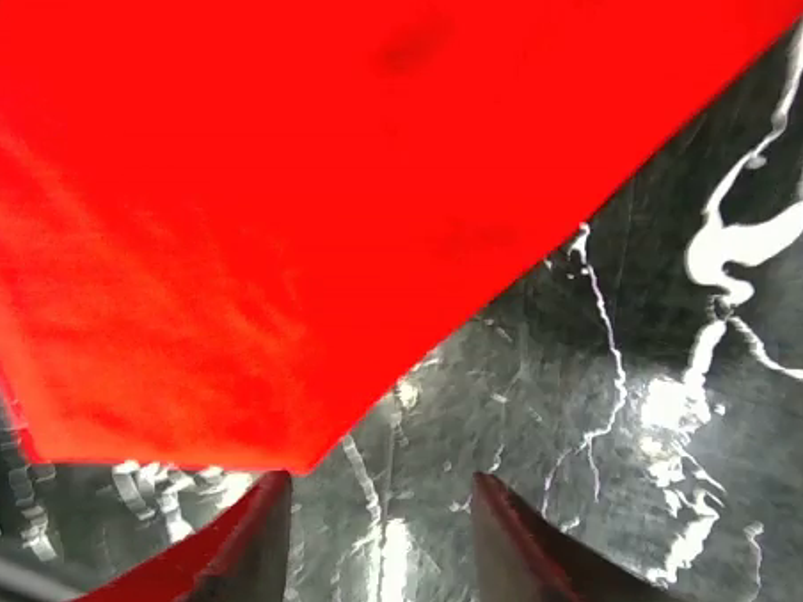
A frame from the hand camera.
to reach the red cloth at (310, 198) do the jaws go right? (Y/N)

N

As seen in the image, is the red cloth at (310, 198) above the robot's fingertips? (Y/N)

Y

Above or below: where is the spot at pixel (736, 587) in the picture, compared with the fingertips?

below

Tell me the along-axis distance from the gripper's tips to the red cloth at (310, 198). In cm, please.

7.9 cm

